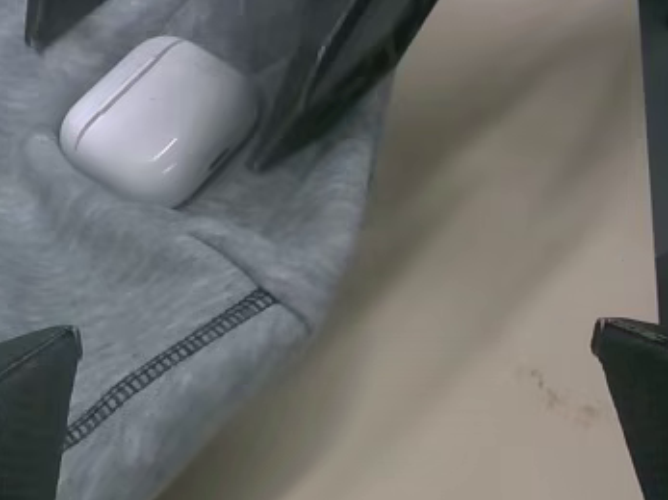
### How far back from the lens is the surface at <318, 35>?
About 17.8 cm.

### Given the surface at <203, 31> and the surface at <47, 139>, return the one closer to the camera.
The surface at <47, 139>.

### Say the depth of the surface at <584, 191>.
About 27.4 cm.

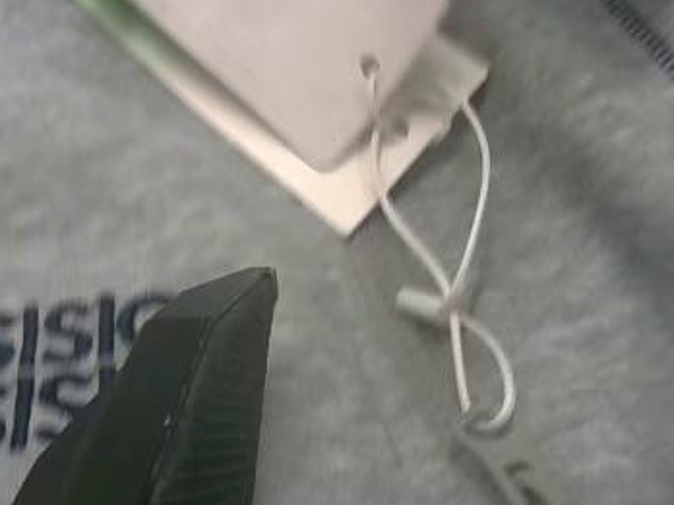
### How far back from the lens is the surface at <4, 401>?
About 11.1 cm.

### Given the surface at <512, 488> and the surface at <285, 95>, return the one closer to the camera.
The surface at <512, 488>.

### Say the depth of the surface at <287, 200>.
About 14.0 cm.

